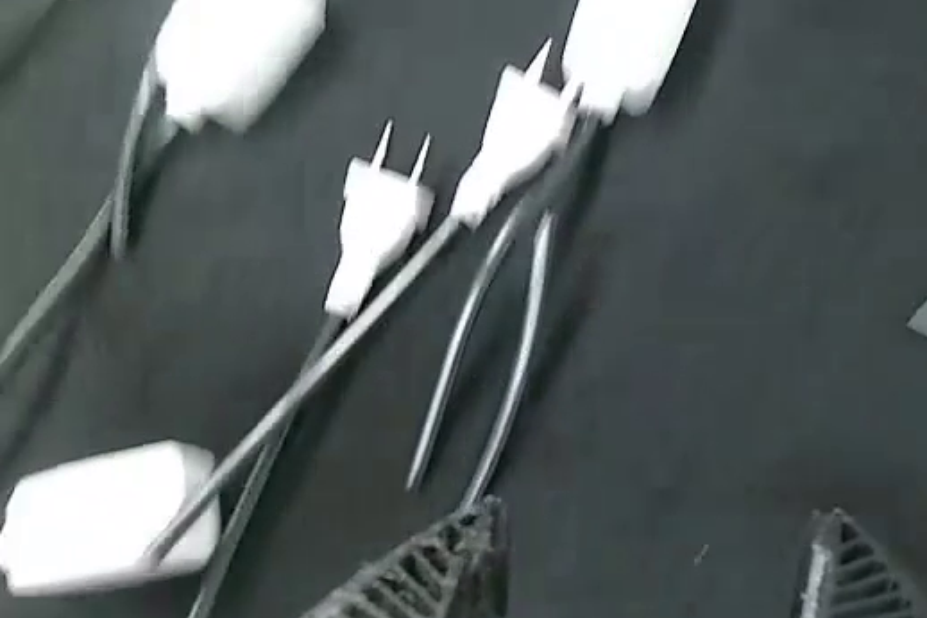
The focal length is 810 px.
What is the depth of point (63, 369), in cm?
23.3
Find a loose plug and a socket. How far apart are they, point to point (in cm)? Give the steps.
Loose plug: at (378, 214), depth ≈ 22.2 cm
Socket: at (627, 25), depth ≈ 22.3 cm
Gap in the image plane ≈ 8.5 cm
Depth gap = 22.3 - 22.2 = 0.1 cm
Distance = √(gap in the image plane² + depth gap²) = √(8.5² + 0.1²) = 8.5 cm
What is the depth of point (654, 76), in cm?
22.6
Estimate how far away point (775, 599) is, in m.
0.199
